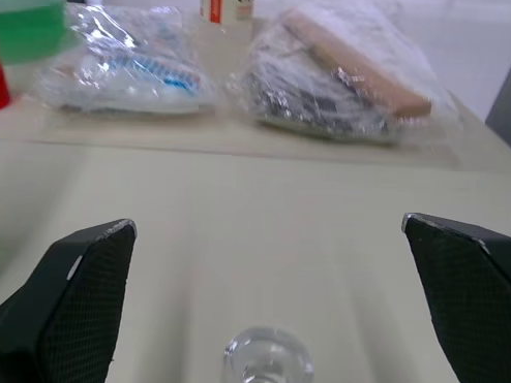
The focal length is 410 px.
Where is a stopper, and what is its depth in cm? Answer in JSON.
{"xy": [267, 377], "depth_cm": 14.7}
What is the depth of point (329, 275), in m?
0.192
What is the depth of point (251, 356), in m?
0.154
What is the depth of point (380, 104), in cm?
29.1
